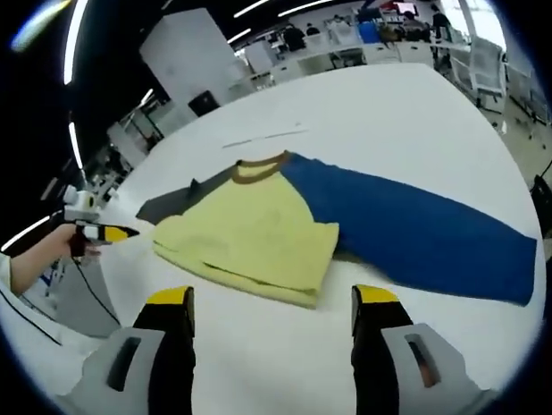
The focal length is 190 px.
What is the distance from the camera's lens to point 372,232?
18.6 cm

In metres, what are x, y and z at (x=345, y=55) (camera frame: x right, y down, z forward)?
(1.464, -3.148, 2.809)

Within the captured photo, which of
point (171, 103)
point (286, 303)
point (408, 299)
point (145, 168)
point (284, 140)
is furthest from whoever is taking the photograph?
point (171, 103)

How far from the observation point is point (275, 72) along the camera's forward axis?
1909 mm

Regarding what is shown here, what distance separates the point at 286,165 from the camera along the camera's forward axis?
0.33 metres

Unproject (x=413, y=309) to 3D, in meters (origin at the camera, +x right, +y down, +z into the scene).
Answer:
(0.125, 0.092, 0.120)

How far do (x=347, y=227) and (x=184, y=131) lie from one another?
140.7 cm

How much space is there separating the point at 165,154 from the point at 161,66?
9.263ft

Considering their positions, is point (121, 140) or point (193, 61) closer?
point (193, 61)

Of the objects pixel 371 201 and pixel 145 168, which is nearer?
pixel 371 201

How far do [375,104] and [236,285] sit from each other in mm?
471

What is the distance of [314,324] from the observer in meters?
0.15

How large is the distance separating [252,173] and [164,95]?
3756 millimetres

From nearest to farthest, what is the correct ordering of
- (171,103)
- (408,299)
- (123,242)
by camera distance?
(408,299)
(123,242)
(171,103)

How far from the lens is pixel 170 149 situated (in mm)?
1020

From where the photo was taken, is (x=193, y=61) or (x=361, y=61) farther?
(x=361, y=61)

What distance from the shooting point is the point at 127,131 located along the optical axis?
12.217ft

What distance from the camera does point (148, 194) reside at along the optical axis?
648 millimetres

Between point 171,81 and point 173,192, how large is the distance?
3302 mm

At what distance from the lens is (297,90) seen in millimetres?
656

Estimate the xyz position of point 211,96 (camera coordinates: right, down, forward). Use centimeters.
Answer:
(-100.3, -173.6, 246.4)

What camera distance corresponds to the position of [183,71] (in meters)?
2.29

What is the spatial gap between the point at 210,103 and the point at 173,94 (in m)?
1.03
